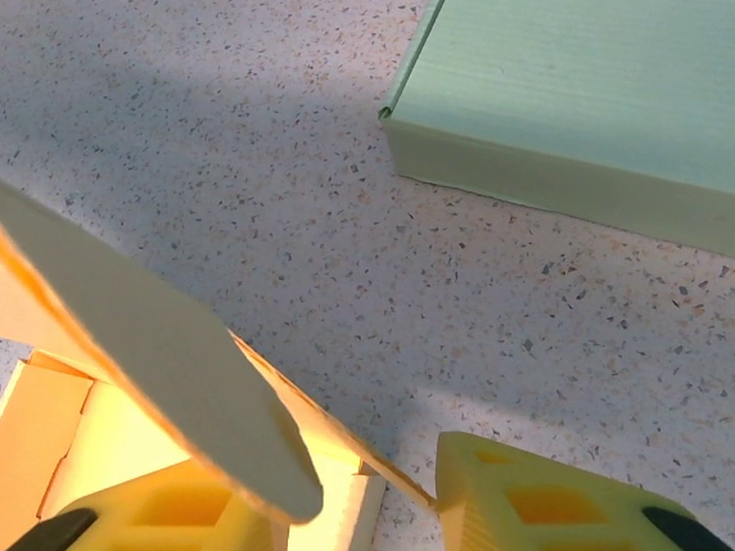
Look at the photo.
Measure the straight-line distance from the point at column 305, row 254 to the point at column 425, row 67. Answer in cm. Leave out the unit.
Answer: 9.5
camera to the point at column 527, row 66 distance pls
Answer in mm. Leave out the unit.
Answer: 185
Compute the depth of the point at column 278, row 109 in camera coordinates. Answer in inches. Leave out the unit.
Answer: 10.3
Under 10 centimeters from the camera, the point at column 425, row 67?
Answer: No.
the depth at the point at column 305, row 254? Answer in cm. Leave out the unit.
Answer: 22.9
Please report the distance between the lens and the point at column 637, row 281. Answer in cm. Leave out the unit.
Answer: 19.0
